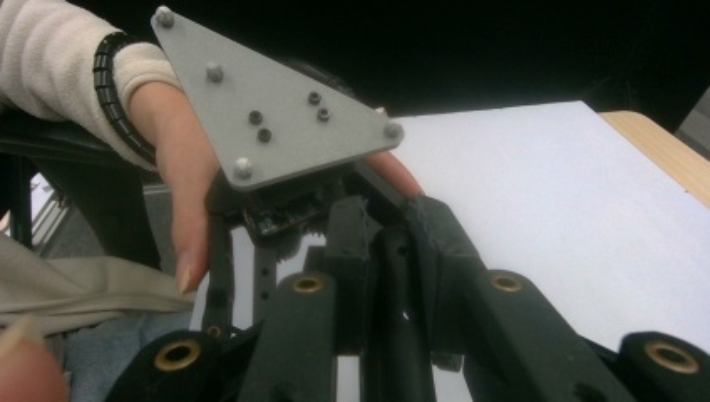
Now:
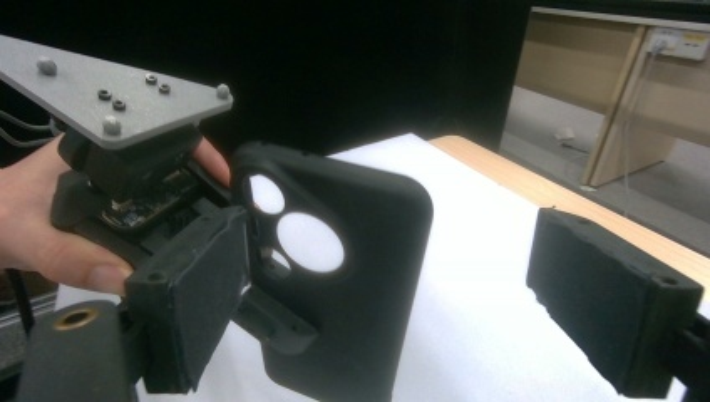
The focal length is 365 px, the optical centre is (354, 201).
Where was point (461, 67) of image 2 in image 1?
[663, 16]
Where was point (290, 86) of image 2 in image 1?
[444, 16]
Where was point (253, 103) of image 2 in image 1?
[401, 30]
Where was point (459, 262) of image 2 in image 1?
[607, 270]
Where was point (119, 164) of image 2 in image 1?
moved
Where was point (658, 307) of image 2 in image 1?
on the gripper
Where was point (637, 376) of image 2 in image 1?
on the gripper
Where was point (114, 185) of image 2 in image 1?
moved
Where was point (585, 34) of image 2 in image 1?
out of view
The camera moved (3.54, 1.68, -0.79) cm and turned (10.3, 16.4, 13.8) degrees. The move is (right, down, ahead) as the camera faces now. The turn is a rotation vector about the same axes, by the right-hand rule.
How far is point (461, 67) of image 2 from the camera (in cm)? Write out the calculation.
Match in image 1: (663, 16)
Lens distortion: small
Corrected for the turn = (663, 16) rotated by (-10.3, -16.4, -13.8) degrees = (469, 71)
Shift in x = 469 − 461 = 8 px, too small to triangulate
Depth ≈ 146.4 cm
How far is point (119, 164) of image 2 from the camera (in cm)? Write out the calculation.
Match in image 1: it moved, so can't triangulate
Depth ≈ 14.4 cm
